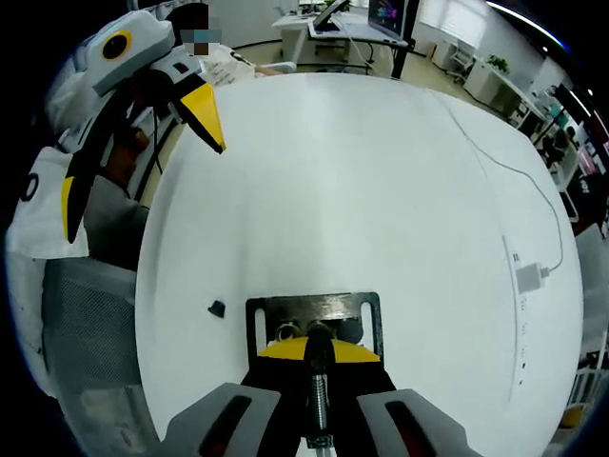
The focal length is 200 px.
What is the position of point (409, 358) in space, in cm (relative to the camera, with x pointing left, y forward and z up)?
(-10.4, 17.5, -12.6)

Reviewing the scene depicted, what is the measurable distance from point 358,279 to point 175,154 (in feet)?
1.17

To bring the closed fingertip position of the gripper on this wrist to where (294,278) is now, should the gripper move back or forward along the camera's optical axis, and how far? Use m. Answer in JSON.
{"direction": "forward", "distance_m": 0.080}

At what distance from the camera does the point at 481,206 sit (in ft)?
0.79

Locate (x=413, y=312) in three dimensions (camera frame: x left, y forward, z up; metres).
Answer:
(-0.109, 0.192, -0.077)

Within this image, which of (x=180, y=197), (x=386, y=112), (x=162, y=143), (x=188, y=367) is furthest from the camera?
(x=162, y=143)

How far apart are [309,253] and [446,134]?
0.36m

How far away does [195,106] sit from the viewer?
0.08 metres

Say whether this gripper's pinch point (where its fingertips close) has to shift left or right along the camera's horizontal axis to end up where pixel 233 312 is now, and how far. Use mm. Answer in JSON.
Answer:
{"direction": "left", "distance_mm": 88}

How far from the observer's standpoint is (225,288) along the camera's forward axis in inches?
7.88

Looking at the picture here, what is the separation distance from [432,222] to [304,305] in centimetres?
19.3

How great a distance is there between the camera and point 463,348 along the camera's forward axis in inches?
6.82

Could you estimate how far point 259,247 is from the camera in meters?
0.22

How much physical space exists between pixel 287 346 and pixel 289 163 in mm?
229

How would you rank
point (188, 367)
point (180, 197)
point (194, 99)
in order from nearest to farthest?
1. point (194, 99)
2. point (188, 367)
3. point (180, 197)

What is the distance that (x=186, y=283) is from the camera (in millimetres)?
201

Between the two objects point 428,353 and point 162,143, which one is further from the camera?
point 162,143

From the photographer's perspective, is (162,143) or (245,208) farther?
(162,143)

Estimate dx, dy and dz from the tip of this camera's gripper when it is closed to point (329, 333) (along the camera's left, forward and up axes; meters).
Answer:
(-0.008, 0.011, -0.004)

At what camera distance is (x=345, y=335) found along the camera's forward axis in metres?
0.13

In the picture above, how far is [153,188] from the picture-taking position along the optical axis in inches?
40.49

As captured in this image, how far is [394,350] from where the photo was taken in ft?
0.59

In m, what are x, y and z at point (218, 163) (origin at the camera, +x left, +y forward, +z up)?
(0.141, 0.260, 0.118)

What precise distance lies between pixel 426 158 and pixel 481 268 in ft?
0.62

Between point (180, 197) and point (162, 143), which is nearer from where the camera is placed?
point (180, 197)

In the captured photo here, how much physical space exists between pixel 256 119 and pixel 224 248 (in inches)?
9.20

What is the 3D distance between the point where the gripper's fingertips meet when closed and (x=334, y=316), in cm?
2.9
